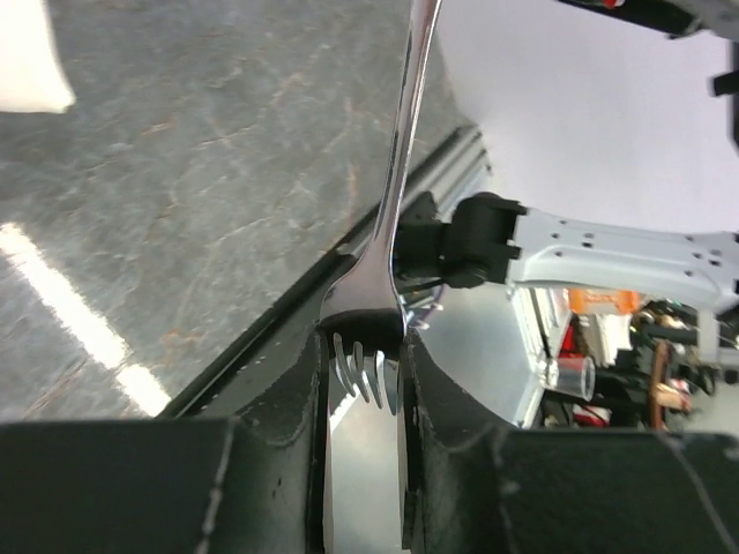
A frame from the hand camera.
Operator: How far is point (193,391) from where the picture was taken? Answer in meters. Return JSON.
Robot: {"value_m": 0.341}
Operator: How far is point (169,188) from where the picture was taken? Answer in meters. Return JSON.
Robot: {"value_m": 0.325}
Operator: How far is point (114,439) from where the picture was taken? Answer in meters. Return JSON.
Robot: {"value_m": 0.033}
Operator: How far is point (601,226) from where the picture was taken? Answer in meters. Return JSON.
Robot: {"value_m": 0.429}
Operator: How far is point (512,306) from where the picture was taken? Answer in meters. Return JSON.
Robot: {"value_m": 0.846}
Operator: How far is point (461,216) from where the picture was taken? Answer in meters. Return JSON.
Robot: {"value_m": 0.465}
